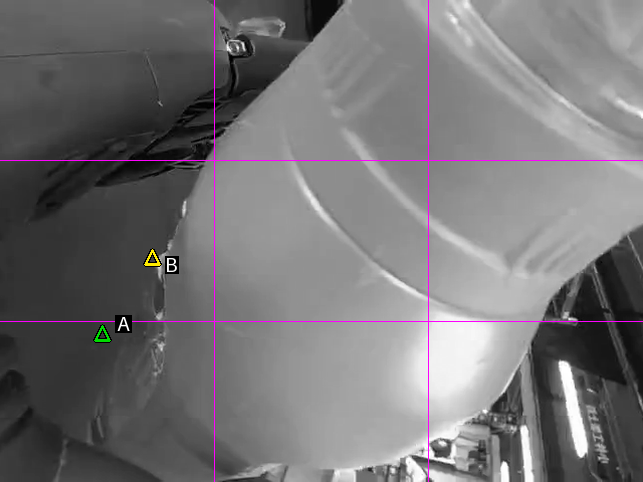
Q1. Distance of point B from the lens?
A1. The camera is 399 millimetres from point B.

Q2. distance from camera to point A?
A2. That's 342 millimetres.

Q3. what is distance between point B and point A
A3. Approximately 86 millimetres.

